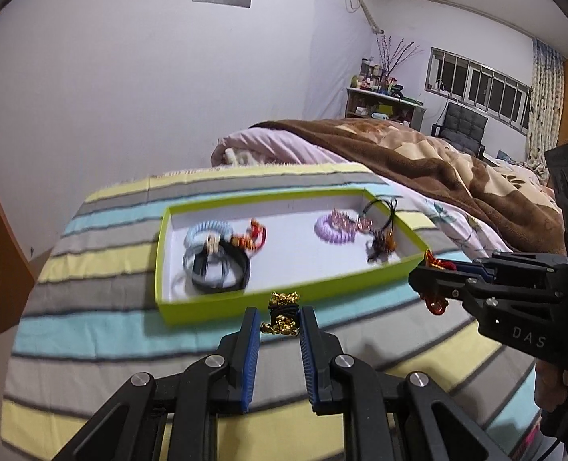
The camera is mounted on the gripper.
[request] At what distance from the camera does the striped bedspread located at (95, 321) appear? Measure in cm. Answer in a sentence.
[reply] Relative to the camera, the striped bedspread located at (95, 321) sits at a depth of 16.7 centimetres.
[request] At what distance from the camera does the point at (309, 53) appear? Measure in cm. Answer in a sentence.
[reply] Relative to the camera, the point at (309, 53) sits at a depth of 157.5 centimetres.
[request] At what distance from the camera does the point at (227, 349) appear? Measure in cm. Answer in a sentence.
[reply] Relative to the camera, the point at (227, 349) sits at a depth of 8.4 centimetres.
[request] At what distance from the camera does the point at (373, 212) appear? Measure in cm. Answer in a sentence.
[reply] Relative to the camera, the point at (373, 212) sits at a depth of 33.5 centimetres.
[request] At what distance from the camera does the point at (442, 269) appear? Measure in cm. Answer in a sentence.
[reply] Relative to the camera, the point at (442, 269) sits at a depth of 13.9 centimetres.
